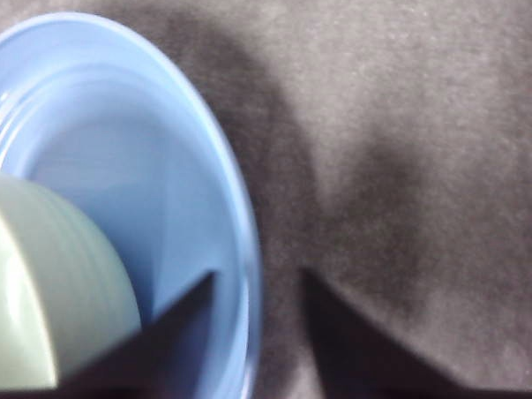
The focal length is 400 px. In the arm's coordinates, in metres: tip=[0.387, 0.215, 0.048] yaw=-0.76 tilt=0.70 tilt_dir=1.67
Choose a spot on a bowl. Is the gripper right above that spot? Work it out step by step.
Bowl: pixel (29, 276)
Going straight down, the gripper lands at: (279, 276)
Gap right in the image ≈ -0.054 m
Gap up in the image ≈ 0.002 m
Image right, in the arm's axes = (cos(yaw), sin(yaw)) = (cos(-0.76), sin(-0.76)) = (0.725, -0.689)
Image up, in the arm's axes = (-sin(yaw), cos(yaw)) = (0.689, 0.725)
Move = gap right · image right + gap up · image up = -0.054 · (0.725, -0.689) + 0.002 · (0.689, 0.725) = (-0.038, 0.039) m
Target = tip + move = (0.387, 0.215) + (-0.038, 0.039) = (0.349, 0.254) m
Length of the move = √((-0.038)² + 0.039²) = 0.054 m
Lined up (within 0.02 m)? 0.054 ≥ 0.02, so no
